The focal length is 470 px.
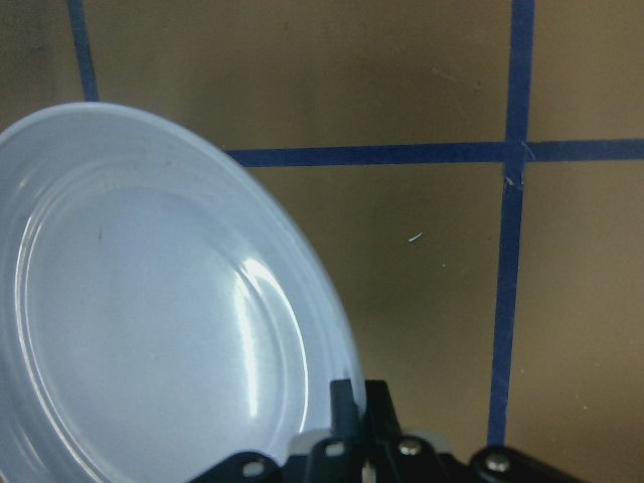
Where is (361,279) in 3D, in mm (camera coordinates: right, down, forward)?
(22, 22, 269)

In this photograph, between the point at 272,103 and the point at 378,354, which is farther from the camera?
the point at 378,354

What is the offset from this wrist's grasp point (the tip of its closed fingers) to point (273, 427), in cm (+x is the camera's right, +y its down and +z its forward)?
(-3.3, 2.0, 3.6)

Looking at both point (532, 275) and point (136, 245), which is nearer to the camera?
point (136, 245)

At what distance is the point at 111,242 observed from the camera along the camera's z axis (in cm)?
19.4

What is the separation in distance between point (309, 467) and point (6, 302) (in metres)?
0.17

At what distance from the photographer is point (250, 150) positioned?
0.26m

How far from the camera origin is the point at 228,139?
10.43 inches

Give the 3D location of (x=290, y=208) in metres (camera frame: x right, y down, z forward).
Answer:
(-0.019, -0.019, 0.267)

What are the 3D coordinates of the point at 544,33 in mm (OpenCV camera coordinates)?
(101, -96, 214)

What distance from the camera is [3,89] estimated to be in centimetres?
29.2

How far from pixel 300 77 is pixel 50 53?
15.5 cm

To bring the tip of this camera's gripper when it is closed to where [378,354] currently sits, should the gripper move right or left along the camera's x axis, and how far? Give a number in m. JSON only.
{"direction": "right", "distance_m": 0.021}

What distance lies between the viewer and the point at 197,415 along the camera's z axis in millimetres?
201

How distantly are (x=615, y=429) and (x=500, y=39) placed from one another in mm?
217

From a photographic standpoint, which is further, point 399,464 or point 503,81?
point 503,81

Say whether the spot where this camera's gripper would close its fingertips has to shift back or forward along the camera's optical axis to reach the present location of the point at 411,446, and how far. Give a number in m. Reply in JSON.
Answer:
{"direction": "back", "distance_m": 0.047}

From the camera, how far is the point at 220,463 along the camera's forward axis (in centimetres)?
10.8

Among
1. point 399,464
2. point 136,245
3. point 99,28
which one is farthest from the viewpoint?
point 99,28

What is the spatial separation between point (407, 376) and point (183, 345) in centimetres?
14.1

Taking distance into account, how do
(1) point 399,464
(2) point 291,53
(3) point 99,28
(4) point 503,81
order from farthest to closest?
(3) point 99,28
(2) point 291,53
(4) point 503,81
(1) point 399,464

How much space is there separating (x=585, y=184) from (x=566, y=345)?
0.09m

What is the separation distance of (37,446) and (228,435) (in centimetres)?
9.0

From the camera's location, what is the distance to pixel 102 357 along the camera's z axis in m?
0.21

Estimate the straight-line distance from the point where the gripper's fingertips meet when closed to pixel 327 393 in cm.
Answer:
2.8

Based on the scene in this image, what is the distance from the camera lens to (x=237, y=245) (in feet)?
0.61

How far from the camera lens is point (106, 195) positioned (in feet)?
0.62
